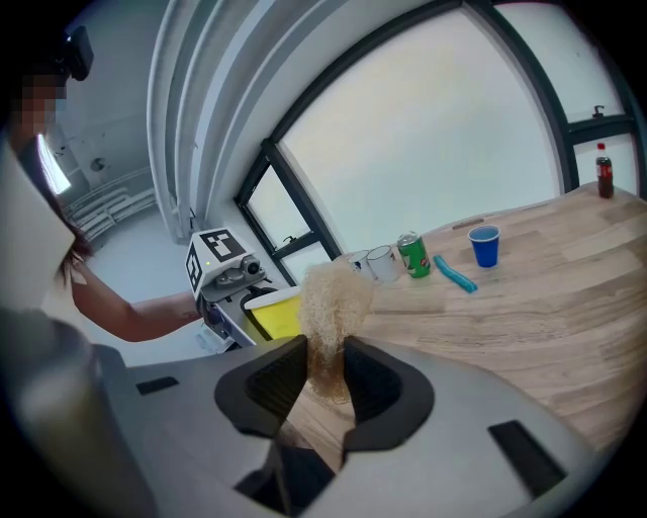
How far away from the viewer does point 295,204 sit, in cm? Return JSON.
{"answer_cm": 117.1}

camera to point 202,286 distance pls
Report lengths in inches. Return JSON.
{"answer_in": 6.2}

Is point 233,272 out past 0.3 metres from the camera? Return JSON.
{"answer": false}

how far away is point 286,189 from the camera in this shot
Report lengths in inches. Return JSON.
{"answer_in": 44.7}

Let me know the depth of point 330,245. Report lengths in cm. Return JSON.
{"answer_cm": 120.8}

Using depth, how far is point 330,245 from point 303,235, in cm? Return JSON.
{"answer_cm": 31.5}

